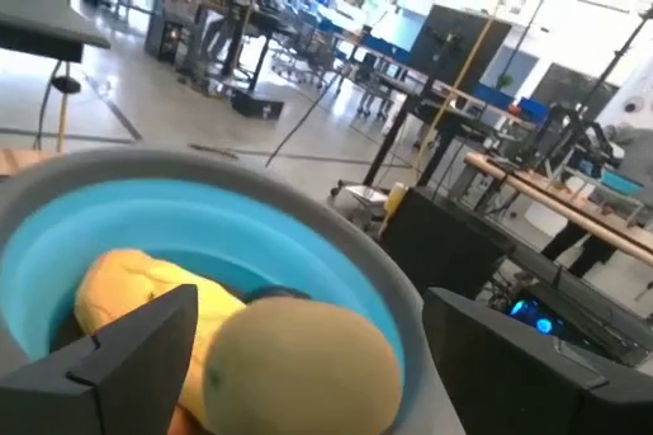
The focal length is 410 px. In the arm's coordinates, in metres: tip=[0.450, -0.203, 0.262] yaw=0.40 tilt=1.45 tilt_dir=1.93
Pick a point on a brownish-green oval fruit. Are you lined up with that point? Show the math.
Brownish-green oval fruit: at (303, 379)
Going straight down, the gripper lands at: (285, 363)
Offset right in the picture ~ 0.007 m
Offset up in the picture ~ -0.002 m
Picture right, in the arm's axes = (cos(yaw), sin(yaw)) = (cos(0.40), sin(0.40)) = (0.921, 0.389)
Picture up, in the arm's axes = (-sin(yaw), cos(yaw)) = (-0.389, 0.921)
Move = offset right * picture right + offset up * picture up = 0.007 * (0.921, 0.389) + (-0.002) * (-0.389, 0.921) = (0.007, 0.001) m
Target = tip + move = (0.450, -0.203) + (0.007, 0.001) = (0.457, -0.202) m
Length of the move = sqrt(0.007**2 + 0.001**2) = 0.007 m
Lined up (within 0.02 m)? 0.007 < 0.02, so yes
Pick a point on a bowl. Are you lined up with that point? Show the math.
Bowl: at (188, 207)
Going straight down, the gripper lands at: (285, 363)
Offset right in the picture ~ -0.048 m
Offset up in the picture ~ 0.138 m
Picture right, in the arm's axes = (cos(yaw), sin(yaw)) = (cos(0.40), sin(0.40)) = (0.921, 0.389)
Picture up, in the arm's axes = (-sin(yaw), cos(yaw)) = (-0.389, 0.921)
Move = offset right * picture right + offset up * picture up = -0.048 * (0.921, 0.389) + 0.138 * (-0.389, 0.921) = (-0.098, 0.108) m
Target = tip + move = (0.450, -0.203) + (-0.098, 0.108) = (0.352, -0.095) m
Length of the move = sqrt((-0.098)**2 + 0.108**2) = 0.146 m
Lined up (within 0.02 m)? 0.146 >= 0.02, so no
